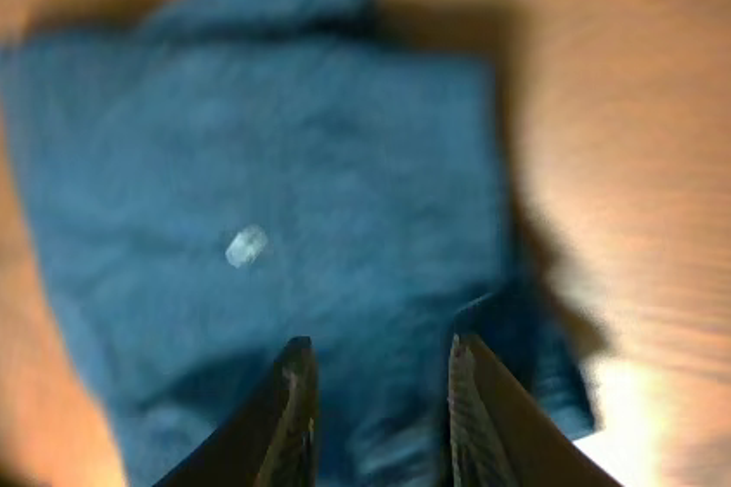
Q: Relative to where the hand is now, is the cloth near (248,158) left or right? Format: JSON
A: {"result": "left"}
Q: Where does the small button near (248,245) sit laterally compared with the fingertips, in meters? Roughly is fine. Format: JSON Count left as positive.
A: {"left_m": 0.06}
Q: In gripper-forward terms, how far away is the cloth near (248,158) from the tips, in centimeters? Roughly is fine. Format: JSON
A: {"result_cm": 17}
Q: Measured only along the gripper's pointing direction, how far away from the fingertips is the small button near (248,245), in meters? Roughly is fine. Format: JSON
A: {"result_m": 0.16}
